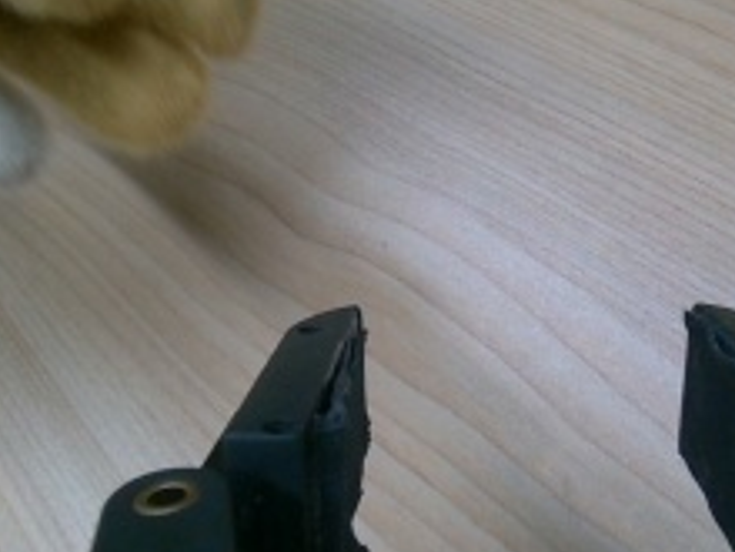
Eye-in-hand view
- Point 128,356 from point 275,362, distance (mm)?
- Somewhere around 112 millimetres.
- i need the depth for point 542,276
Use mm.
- Depth: 170 millimetres.
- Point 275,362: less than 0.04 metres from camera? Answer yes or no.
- no
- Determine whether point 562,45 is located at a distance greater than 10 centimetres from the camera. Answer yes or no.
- yes
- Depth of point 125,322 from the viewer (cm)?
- The depth is 19.6 centimetres.
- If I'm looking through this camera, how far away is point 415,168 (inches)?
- It's 7.8 inches away.
